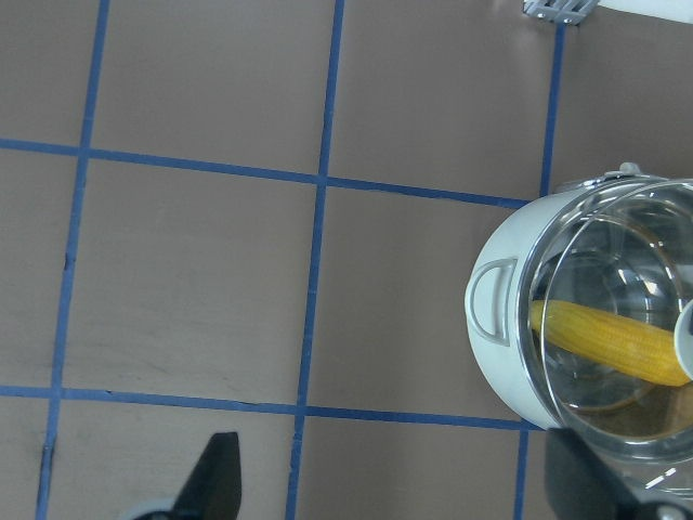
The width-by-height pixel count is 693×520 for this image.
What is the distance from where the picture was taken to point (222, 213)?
51.2 centimetres

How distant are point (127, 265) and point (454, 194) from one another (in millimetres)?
346

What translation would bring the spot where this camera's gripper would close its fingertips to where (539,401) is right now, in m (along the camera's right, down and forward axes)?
(0.141, 0.057, 0.244)

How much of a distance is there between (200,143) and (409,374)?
0.32m

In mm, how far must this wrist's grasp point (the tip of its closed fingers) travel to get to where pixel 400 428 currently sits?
382

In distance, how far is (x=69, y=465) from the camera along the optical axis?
0.49 meters

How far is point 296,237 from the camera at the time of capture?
51.9 centimetres

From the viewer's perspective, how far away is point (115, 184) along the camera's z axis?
1.649 feet

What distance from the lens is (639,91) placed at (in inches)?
22.26

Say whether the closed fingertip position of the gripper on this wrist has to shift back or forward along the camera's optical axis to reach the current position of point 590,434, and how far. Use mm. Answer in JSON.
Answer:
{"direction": "forward", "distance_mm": 251}

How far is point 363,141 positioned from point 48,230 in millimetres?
329

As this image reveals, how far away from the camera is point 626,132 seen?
562mm

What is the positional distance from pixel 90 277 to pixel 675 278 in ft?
1.91

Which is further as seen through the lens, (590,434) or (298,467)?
(298,467)

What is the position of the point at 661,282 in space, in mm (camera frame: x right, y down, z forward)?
(313, 23, 505)

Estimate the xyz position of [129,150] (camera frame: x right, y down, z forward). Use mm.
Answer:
(-224, -110, 506)

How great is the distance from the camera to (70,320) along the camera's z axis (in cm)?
49.3

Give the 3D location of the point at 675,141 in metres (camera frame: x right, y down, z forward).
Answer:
(0.368, -0.134, 0.568)

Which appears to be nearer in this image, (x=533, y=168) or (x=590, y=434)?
(x=590, y=434)

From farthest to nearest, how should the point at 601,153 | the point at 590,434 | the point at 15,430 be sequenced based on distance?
1. the point at 601,153
2. the point at 15,430
3. the point at 590,434

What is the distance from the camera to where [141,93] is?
509 mm

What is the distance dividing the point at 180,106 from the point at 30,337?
0.27m

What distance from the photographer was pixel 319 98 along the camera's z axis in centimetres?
52.8

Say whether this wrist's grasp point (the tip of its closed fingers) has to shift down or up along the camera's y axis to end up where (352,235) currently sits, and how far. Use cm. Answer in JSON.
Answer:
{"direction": "up", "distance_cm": 8.3}

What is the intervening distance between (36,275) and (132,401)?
0.16 m

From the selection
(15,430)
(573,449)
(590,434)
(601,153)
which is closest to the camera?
(573,449)
